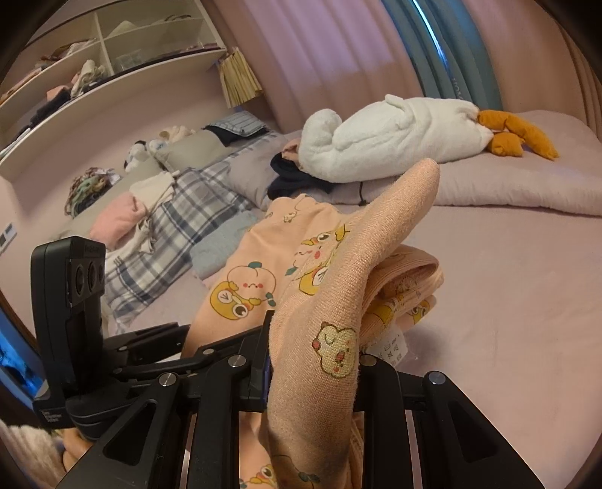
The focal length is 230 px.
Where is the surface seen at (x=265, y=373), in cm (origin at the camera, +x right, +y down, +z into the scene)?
(-1.3, 4.0, 7.4)

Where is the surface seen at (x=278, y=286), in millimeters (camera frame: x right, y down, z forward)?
(-16, 19, 154)

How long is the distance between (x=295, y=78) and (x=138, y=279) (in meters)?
1.275

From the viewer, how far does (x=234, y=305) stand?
145 mm

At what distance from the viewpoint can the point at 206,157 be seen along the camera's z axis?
99.4cm

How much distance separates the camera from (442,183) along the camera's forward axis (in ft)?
1.315

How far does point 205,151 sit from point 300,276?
1.155 meters

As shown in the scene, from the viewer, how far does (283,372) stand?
0.066m

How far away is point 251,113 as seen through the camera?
1.304 m

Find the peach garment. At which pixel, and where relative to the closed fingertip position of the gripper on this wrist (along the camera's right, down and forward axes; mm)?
[339,286], offset (10, -28, -59)

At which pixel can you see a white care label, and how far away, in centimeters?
[391,346], 11.2 centimeters

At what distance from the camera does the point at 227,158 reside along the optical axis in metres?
0.991

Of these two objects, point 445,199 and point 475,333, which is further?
point 445,199

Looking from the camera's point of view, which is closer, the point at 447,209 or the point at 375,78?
the point at 447,209

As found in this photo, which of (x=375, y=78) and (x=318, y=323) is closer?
(x=318, y=323)

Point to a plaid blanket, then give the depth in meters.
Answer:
(169, 233), 0.684 meters

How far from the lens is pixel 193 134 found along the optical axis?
1.031 meters

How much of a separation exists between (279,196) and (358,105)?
2.564 feet

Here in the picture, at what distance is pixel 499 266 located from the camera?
25.1 cm

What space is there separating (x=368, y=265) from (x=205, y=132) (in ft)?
4.343
